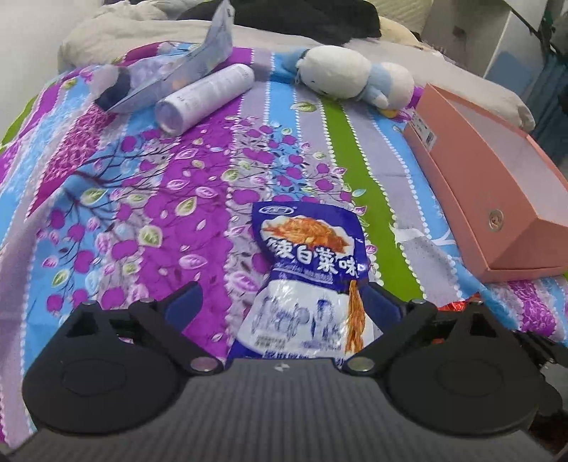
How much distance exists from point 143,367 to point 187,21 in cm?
79.0

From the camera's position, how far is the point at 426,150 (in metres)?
0.37

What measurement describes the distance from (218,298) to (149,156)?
0.20 metres

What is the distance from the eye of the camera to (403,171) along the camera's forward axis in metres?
0.35

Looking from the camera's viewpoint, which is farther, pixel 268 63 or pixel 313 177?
pixel 268 63

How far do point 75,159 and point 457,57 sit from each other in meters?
2.51

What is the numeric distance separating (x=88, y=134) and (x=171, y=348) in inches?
15.29

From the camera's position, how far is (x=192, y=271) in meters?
0.21

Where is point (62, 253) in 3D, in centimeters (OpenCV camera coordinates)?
(-20.9, 2.9, 18.4)

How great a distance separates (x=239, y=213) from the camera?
0.846ft

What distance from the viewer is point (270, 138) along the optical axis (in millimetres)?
362

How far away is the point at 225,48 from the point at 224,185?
10.42 inches

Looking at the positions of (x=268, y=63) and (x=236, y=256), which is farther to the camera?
(x=268, y=63)

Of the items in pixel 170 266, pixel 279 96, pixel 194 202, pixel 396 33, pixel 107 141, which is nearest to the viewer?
pixel 170 266

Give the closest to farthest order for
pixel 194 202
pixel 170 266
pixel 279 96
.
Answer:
pixel 170 266, pixel 194 202, pixel 279 96

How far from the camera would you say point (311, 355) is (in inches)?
6.86

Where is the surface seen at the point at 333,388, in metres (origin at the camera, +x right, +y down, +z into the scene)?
(0.011, 0.037, 0.050)

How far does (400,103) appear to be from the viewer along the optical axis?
0.44 meters

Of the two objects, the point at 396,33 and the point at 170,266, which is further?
the point at 396,33

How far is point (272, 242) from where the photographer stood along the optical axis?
221 millimetres

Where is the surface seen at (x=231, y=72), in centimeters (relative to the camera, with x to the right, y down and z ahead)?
(-8.7, -25.1, 38.7)

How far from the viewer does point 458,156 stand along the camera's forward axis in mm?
294

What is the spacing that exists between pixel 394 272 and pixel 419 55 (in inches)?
36.54
